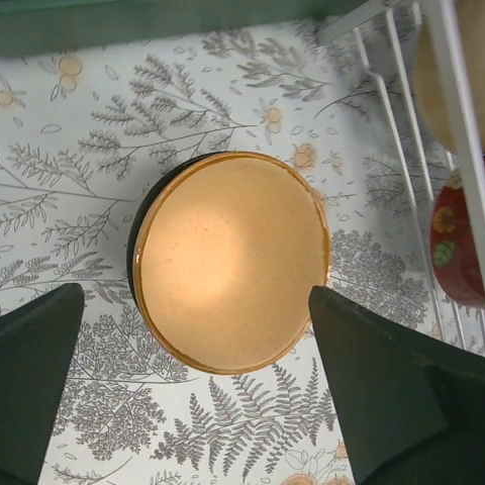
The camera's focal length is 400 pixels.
> In the camera view, which horizontal direction from the red bowl at pixel column 453, row 250 is the gripper in?
A: right B: left
B
> In reach or out of reach: with a 30 cm straight-line reach from the fingertips, is the dish rack at pixel column 442, row 19 within reach?
A: Yes B: No
A
